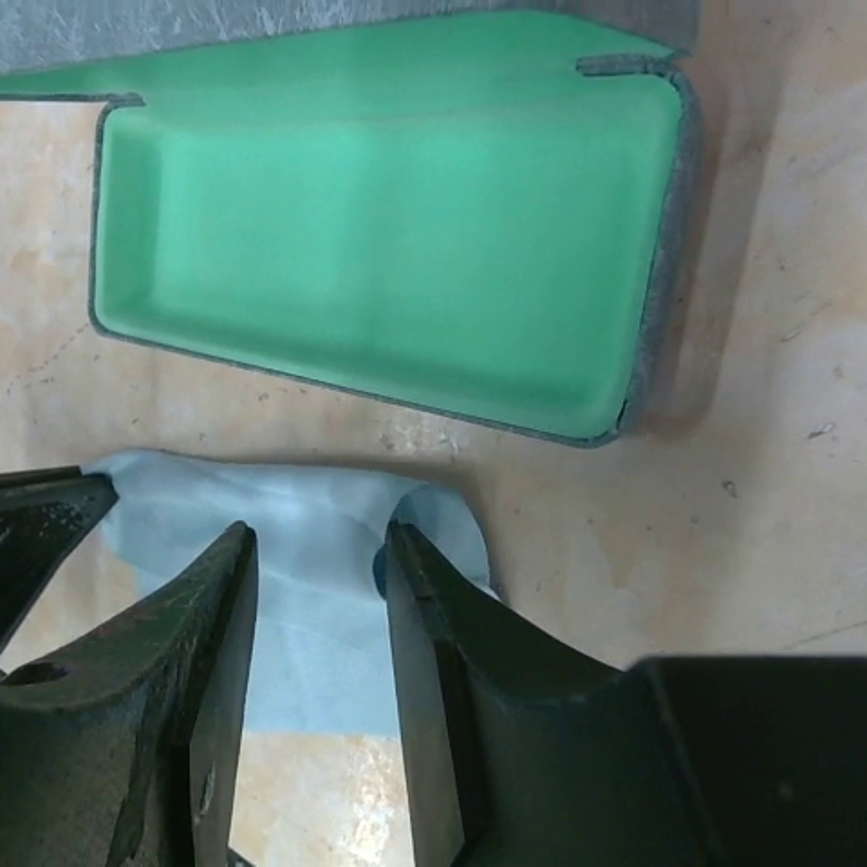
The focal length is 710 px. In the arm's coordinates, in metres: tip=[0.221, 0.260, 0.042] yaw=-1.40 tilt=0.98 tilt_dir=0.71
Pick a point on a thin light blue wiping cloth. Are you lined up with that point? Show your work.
Thin light blue wiping cloth: pixel (320, 663)
Going straight down, the gripper lands at: (377, 521)
Error right in the image ≈ -0.027 m
Error up in the image ≈ -0.045 m
Image right, in the arm's axes = (cos(yaw), sin(yaw)) = (cos(-1.40), sin(-1.40)) = (0.170, -0.985)
Image up, in the arm's axes = (-sin(yaw), cos(yaw)) = (0.985, 0.170)
Move = error right · image right + error up · image up = -0.027 · (0.170, -0.985) + (-0.045) · (0.985, 0.170) = (-0.049, 0.019) m
New position = tip + move = (0.221, 0.260) + (-0.049, 0.019) = (0.172, 0.279) m
Distance to move = √((-0.049)² + 0.019²) = 0.053 m
Lined up (within 0.02 m)? 0.053 ≥ 0.02, so no
